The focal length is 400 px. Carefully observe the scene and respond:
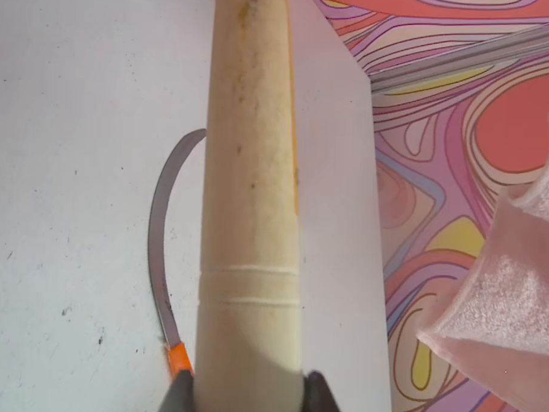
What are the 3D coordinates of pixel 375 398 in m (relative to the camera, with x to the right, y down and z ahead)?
(0.150, 0.270, 0.660)

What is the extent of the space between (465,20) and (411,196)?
1.042ft

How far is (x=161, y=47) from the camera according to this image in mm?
313

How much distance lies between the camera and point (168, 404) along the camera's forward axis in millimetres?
73

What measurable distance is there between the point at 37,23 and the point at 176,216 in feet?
0.52

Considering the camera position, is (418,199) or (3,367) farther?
(418,199)

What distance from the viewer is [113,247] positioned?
10.25 inches

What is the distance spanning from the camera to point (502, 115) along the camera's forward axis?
0.77 m

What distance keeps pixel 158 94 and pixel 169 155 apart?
0.05 metres

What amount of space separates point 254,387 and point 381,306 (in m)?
0.71

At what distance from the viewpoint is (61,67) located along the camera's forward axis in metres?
0.24

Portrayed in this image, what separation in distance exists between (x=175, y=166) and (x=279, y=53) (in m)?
0.25

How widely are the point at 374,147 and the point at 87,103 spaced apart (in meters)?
0.65

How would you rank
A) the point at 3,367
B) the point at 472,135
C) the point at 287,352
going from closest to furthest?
the point at 287,352 → the point at 3,367 → the point at 472,135

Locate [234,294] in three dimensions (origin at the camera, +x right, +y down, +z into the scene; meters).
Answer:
(-0.008, 0.015, 0.076)

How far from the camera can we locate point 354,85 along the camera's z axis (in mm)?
751

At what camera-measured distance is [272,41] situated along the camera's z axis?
8.3cm

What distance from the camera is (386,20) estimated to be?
28.39 inches

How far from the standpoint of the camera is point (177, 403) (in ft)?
0.24

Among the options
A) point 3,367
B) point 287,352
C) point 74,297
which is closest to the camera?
point 287,352

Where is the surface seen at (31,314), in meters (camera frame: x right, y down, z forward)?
(-0.131, 0.054, 0.212)

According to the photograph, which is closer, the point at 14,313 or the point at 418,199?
the point at 14,313

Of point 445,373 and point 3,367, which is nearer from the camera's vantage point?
point 3,367
